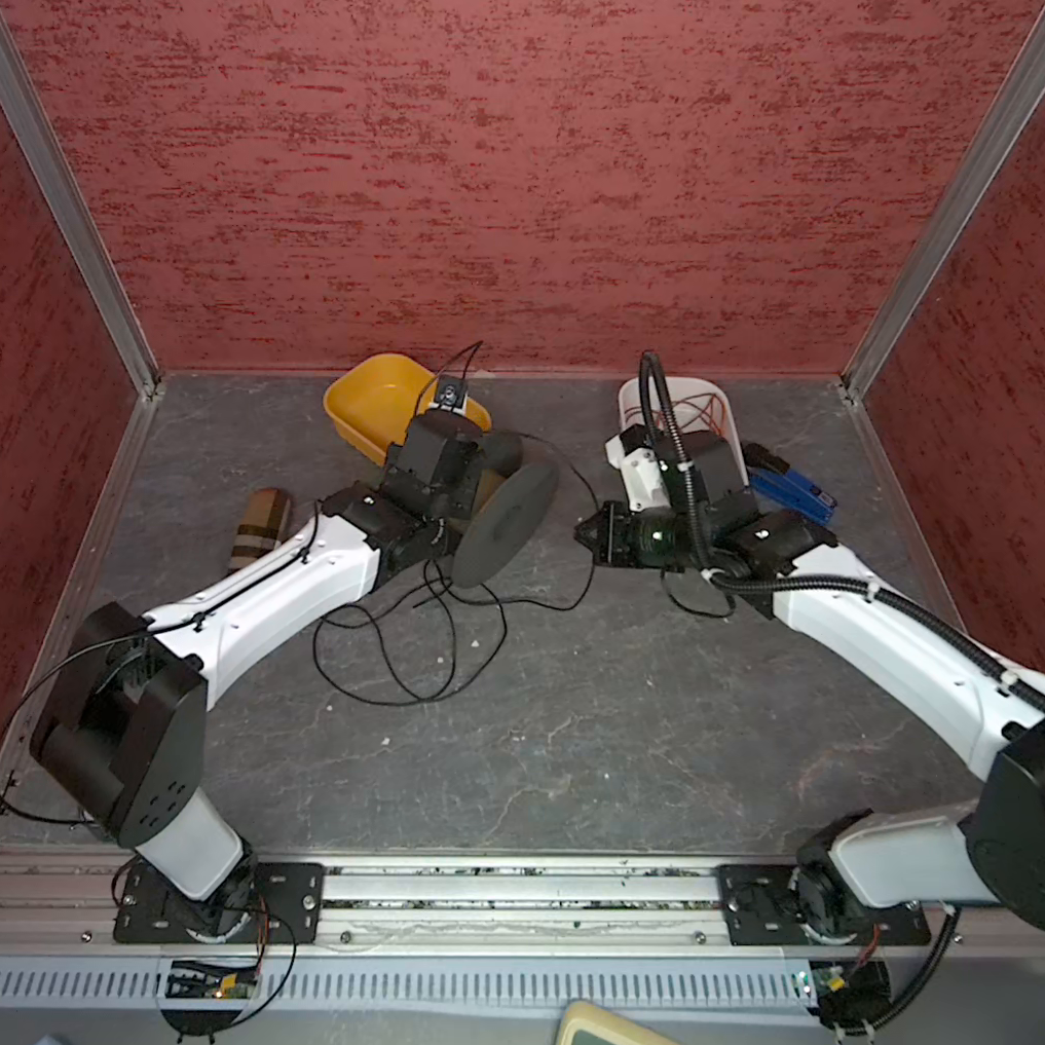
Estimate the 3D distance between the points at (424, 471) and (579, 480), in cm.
24.5
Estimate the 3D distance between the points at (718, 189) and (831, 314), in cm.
32.5
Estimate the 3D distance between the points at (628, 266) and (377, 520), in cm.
65.5
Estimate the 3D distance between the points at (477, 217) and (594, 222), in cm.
16.4
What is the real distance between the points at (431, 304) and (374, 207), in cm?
18.9
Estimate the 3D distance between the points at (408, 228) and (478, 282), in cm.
13.6
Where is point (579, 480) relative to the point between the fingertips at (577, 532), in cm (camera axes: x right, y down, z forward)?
0.1, -5.9, -0.3
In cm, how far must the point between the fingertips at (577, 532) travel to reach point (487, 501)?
10.8
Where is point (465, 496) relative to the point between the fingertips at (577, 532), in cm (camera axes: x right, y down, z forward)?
-12.6, -4.4, -4.6
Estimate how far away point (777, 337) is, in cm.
120.7
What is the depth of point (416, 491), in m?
0.655
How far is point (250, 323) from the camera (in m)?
1.197
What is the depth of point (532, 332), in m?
1.199
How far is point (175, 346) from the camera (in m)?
1.230
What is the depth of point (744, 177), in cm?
98.2
